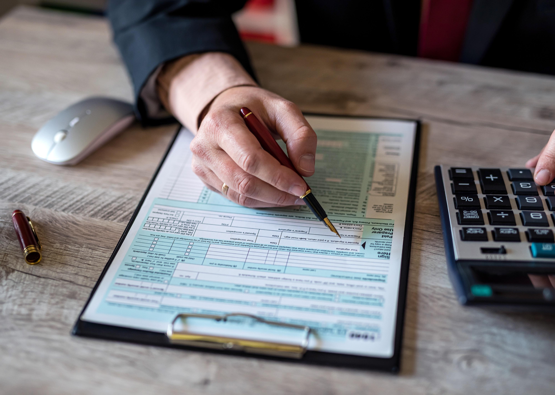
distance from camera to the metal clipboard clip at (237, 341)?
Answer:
The camera is 39.3 cm from the metal clipboard clip at (237, 341).
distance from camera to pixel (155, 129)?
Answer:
The camera is 59.0 cm from pixel (155, 129).
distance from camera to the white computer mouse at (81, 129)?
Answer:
The camera is 55.0 cm from the white computer mouse at (81, 129).
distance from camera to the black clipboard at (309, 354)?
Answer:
The camera is 38.7 cm from the black clipboard at (309, 354).
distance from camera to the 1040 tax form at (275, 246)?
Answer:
The camera is 45.4 cm from the 1040 tax form at (275, 246).
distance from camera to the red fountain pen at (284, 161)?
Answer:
The camera is 46.5 cm from the red fountain pen at (284, 161).
